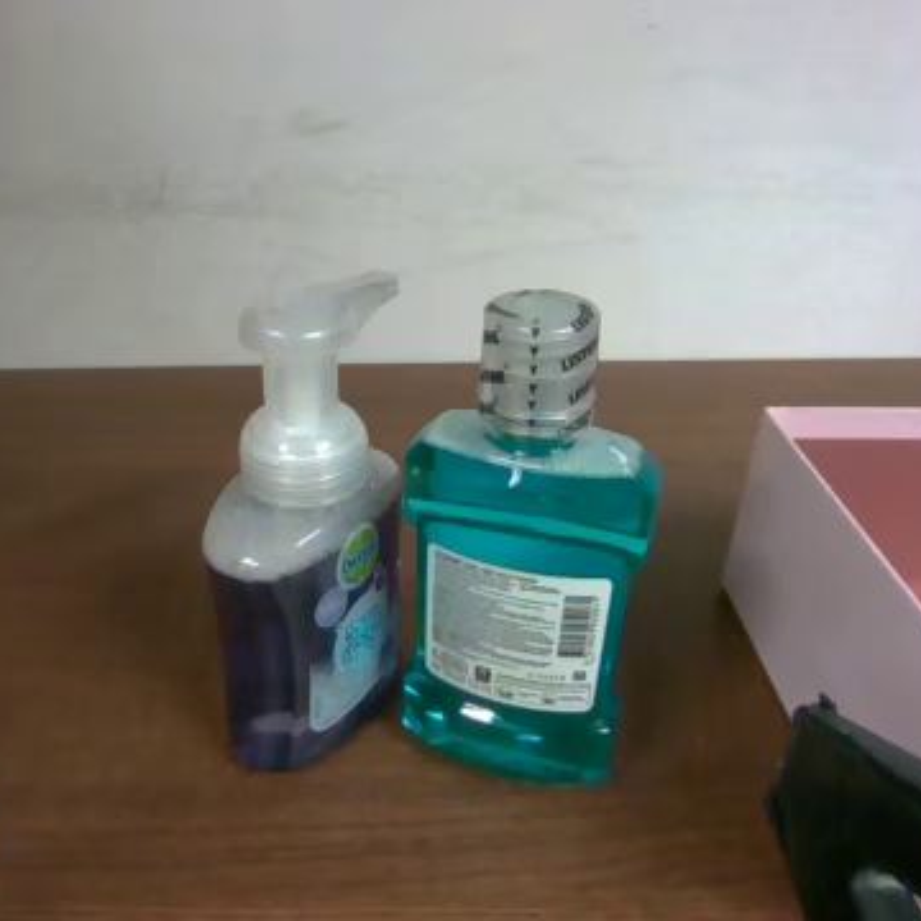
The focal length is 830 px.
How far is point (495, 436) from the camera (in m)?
0.238
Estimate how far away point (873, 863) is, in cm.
7.8
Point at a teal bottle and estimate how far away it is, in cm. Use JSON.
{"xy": [530, 487], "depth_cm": 23.5}
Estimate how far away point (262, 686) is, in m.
0.282
